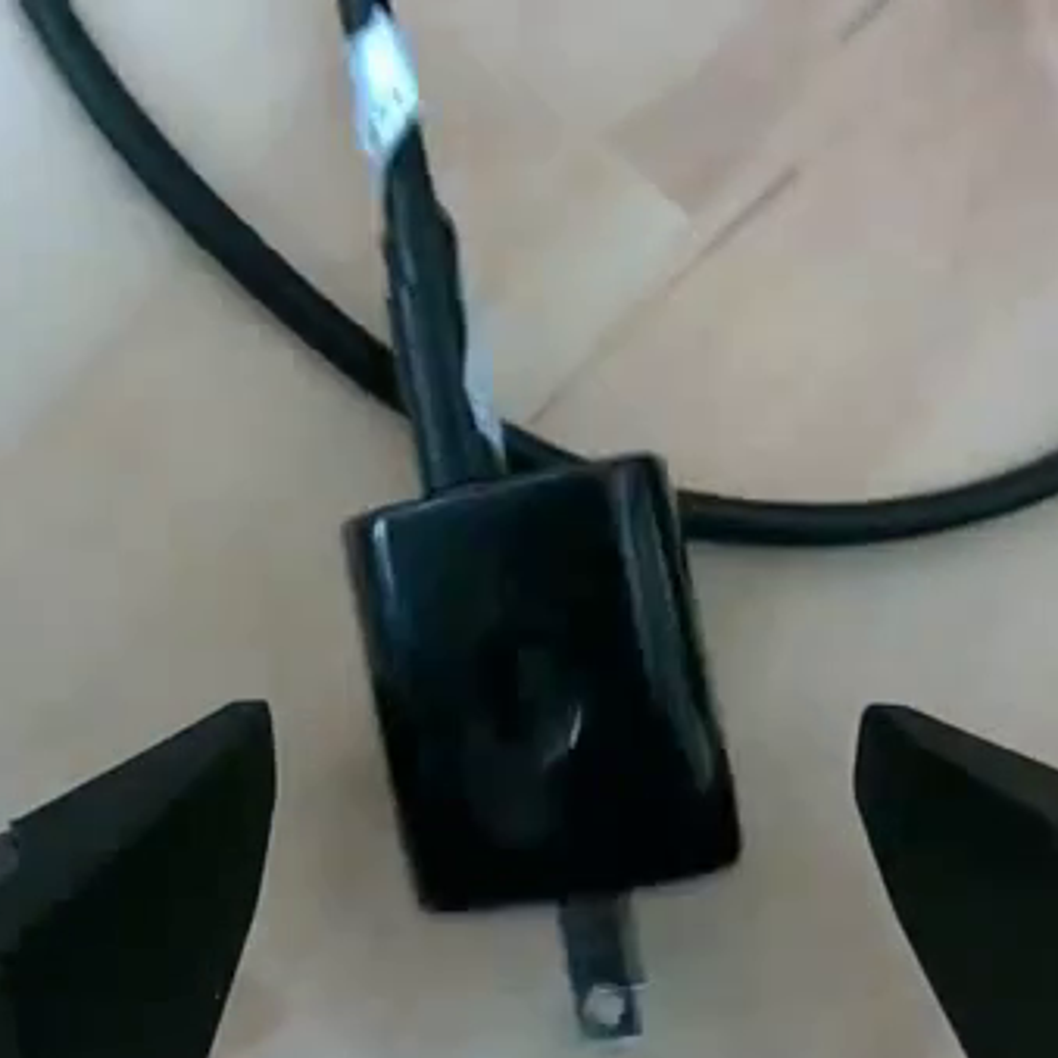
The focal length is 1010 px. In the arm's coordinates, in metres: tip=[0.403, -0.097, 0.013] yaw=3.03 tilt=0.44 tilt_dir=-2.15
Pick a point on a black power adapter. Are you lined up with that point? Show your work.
Black power adapter: pixel (538, 669)
Going straight down, the gripper lands at: (570, 747)
Error right in the image ≈ -0.008 m
Error up in the image ≈ 0.009 m
Image right, in the arm's axes = (cos(yaw), sin(yaw)) = (cos(3.03), sin(3.03)) = (-0.994, 0.111)
Image up, in the arm's axes = (-sin(yaw), cos(yaw)) = (-0.111, -0.994)
Move = error right * image right + error up * image up = -0.008 * (-0.994, 0.111) + 0.009 * (-0.111, -0.994) = (0.007, -0.010) m
New position = tip + move = (0.403, -0.097) + (0.007, -0.010) = (0.410, -0.107) m
Distance to move = sqrt(0.007^2 + (-0.010)^2) = 0.012 m
Lined up (within 0.02 m)? 0.012 < 0.02, so yes
